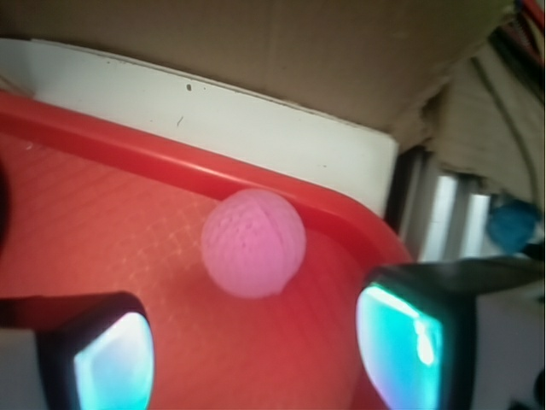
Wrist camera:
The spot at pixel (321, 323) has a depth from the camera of 0.129 m.
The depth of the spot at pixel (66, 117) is 0.119 m.
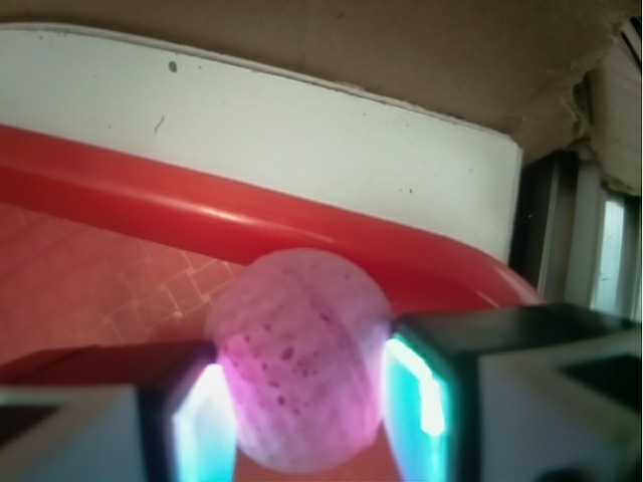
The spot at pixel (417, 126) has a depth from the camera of 0.105 m.
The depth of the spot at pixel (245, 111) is 0.100 m.
